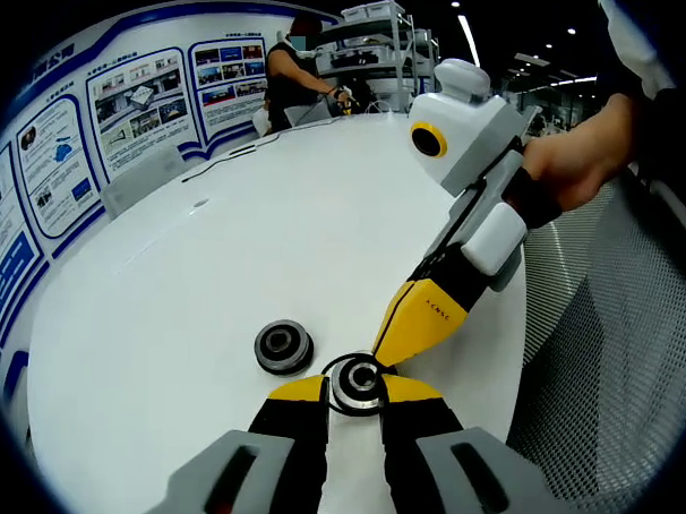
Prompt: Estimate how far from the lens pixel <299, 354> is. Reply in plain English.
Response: From the lens, pixel <299, 354> is about 153 millimeters away.

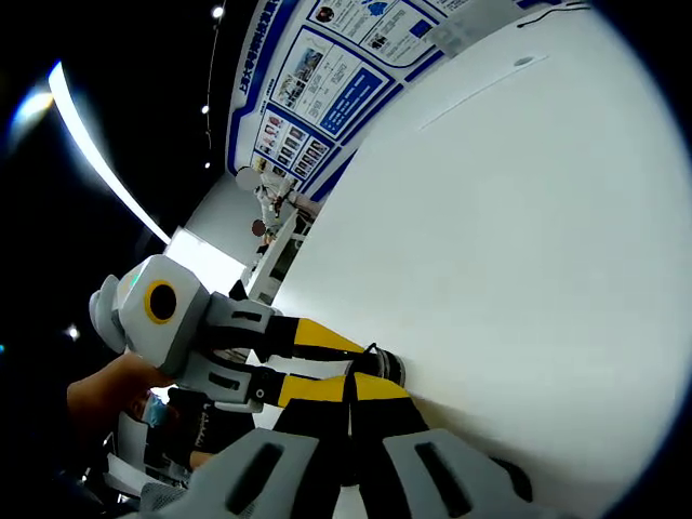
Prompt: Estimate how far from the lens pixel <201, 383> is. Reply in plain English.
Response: From the lens, pixel <201, 383> is about 115 millimeters away.

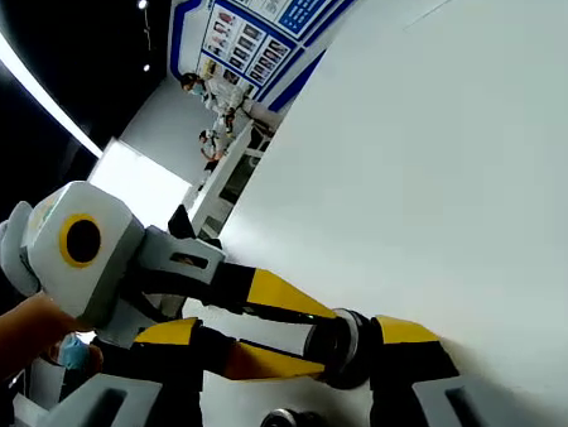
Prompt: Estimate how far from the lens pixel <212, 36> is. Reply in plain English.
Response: From the lens, pixel <212, 36> is about 2661 millimeters away.

